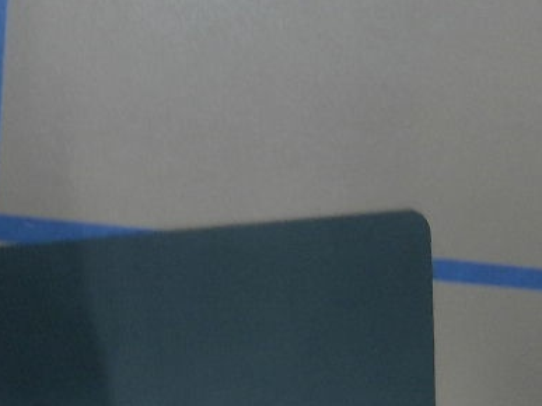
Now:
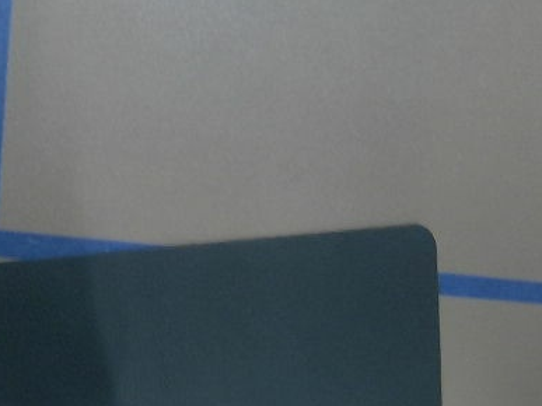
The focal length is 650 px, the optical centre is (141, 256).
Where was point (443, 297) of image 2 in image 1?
[437, 283]
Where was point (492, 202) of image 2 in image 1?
[487, 188]
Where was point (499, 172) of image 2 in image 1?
[494, 159]
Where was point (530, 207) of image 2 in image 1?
[525, 194]
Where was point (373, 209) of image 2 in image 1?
[367, 194]
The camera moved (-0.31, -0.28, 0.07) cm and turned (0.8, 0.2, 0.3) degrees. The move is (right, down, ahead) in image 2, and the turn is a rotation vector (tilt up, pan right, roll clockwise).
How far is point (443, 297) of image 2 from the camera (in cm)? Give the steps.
Same point in image 1: (437, 283)
Lens distortion: small
Corrected for the turn = (437, 283) rotated by (-0.8, -0.2, -0.3) degrees = (435, 291)
Shift in x = 435 − 443 = -8 px, too small to triangulate
Estimated depth ≈ 27.8 cm
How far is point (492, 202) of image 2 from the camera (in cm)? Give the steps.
Same point in image 1: (487, 188)
Lens distortion: small
Corrected for the turn = (487, 188) rotated by (-0.8, -0.2, -0.3) degrees = (483, 195)
Shift in x = 483 − 492 = -9 px, too small to triangulate
Estimated depth ≈ 28.1 cm
